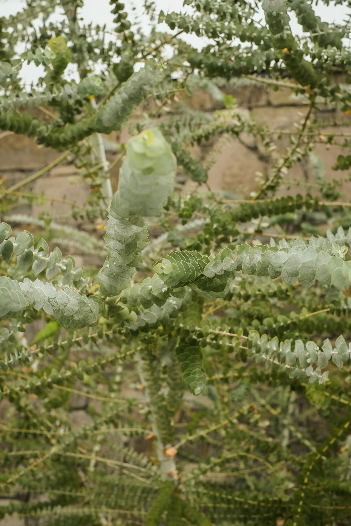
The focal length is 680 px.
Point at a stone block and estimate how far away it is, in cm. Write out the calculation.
Location: (233, 167)
Edges: (216, 143), (251, 191)
Apparent span = √((251 - 216)² + (191 - 143)²) = 59 px
Real span ≈ 28.6 cm
Distance = focal length × real span / apparent span = 680 × 28.6 / 59 = 329.6 cm
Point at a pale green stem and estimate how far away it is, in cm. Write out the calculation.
Location: (160, 446)
Edges: (136, 353), (170, 479)
Apparent span = √((170 - 136)² + (479 - 353)²) = 131 px
Real span ≈ 38.0 cm
Distance = focal length × real span / apparent span = 680 × 38.0 / 131 = 197.3 cm
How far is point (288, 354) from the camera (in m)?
1.432
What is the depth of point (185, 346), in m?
1.533
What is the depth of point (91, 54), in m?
1.950
